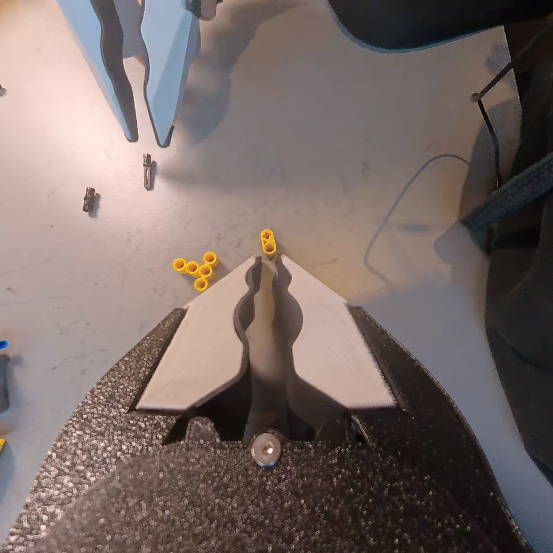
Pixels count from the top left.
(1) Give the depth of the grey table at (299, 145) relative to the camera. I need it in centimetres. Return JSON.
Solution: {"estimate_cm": 17.8}
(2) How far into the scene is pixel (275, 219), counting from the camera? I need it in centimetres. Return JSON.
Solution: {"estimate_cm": 16.4}
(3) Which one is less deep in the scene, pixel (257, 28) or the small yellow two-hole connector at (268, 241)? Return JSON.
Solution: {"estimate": "small yellow two-hole connector at (268, 241)"}
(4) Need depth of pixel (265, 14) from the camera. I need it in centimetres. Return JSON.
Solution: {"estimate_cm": 21.2}
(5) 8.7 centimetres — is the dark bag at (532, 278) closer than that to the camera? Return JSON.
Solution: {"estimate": false}
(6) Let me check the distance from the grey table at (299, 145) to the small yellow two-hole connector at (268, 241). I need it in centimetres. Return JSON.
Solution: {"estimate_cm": 7.7}
